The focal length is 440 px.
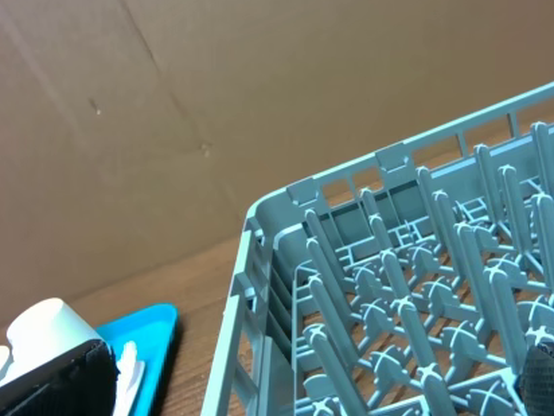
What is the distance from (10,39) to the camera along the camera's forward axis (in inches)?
22.04

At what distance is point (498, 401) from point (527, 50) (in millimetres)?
491

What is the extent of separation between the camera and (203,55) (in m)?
0.556

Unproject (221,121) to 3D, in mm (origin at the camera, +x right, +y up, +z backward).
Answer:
(-73, 115, -593)

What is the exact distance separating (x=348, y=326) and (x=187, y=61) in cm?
38.5

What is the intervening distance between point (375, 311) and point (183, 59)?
0.401 metres

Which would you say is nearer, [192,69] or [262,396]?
[262,396]

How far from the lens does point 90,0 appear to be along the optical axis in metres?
0.535

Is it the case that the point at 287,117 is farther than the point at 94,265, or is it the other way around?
the point at 94,265

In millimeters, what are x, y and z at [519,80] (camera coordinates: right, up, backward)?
(324, 171, -551)

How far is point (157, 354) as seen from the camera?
45.2 centimetres

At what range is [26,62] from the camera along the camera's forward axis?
57.1 cm

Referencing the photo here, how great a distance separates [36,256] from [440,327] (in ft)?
2.000

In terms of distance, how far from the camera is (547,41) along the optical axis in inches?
20.78

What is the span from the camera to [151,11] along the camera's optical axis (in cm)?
53.7

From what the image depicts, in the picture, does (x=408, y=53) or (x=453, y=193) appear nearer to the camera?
(x=453, y=193)

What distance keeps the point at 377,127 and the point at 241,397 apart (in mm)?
430

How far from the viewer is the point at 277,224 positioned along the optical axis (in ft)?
1.487

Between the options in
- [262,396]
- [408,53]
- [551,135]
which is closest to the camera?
[262,396]

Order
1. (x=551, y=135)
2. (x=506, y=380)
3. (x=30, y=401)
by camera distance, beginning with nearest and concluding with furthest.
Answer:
1. (x=30, y=401)
2. (x=506, y=380)
3. (x=551, y=135)

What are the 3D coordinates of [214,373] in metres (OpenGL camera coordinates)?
(-0.032, -0.086, -0.231)

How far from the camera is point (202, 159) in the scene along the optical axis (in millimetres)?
617

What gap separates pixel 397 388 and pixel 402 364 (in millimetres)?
16
